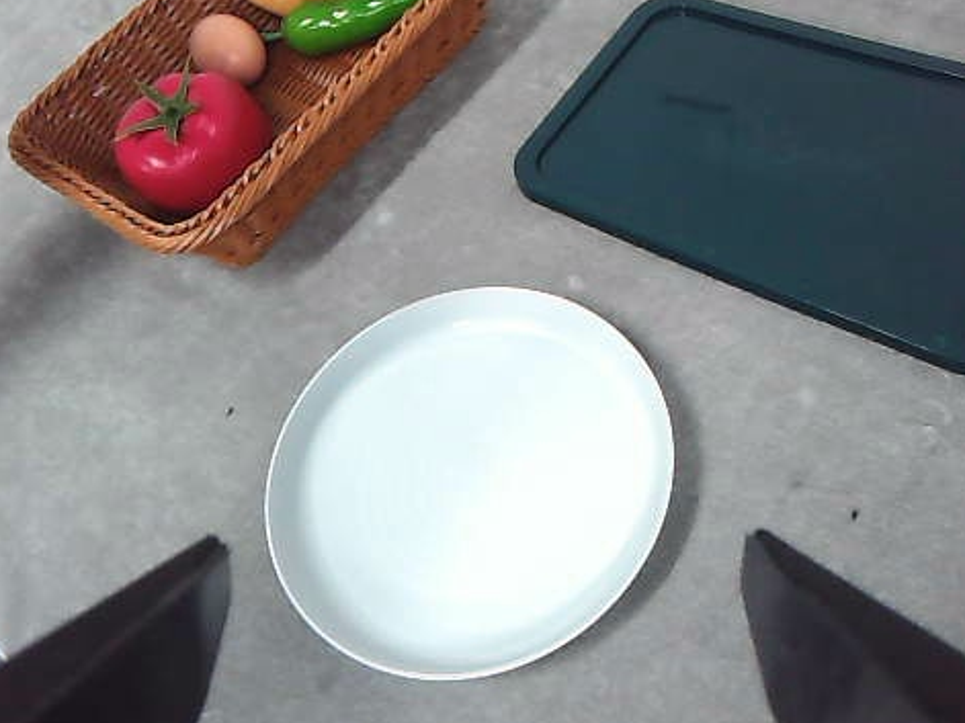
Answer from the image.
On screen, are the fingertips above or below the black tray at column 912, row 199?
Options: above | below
below
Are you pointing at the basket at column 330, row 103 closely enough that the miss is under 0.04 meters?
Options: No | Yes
No
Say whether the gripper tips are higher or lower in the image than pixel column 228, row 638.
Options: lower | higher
higher
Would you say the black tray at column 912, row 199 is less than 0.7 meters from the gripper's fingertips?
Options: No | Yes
Yes
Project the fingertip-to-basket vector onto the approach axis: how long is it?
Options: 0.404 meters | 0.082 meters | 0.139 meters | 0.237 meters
0.404 meters
